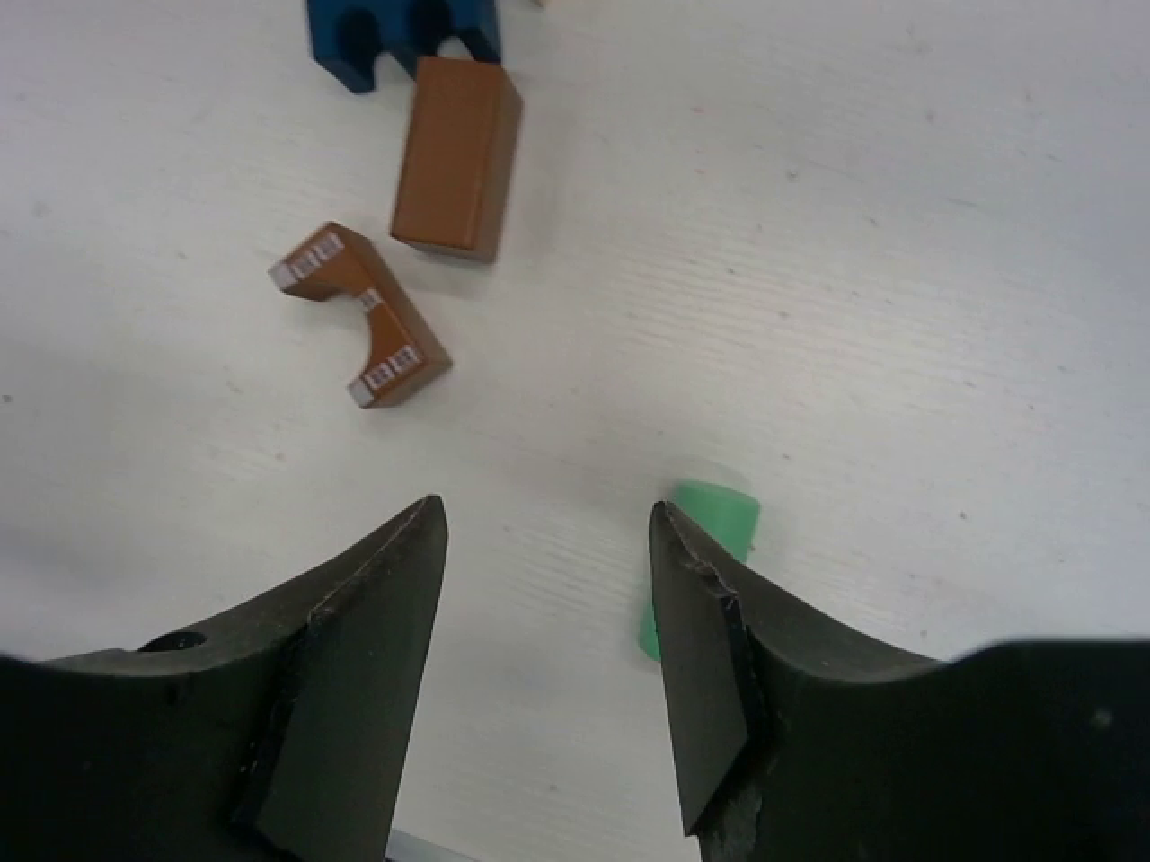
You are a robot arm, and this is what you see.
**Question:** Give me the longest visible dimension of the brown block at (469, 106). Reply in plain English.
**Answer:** The object referred to as the brown block at (469, 106) is roughly 6.1 cm long.

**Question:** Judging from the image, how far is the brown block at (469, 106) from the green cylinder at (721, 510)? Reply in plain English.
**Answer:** The vector from the brown block at (469, 106) to the green cylinder at (721, 510) has a length of 15.5 cm.

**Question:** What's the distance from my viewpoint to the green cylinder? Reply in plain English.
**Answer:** The green cylinder is at a depth of 23.2 cm.

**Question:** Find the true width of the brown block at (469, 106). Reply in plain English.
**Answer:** To grasp the brown block at (469, 106), the gripper must open about 3.6 cm.

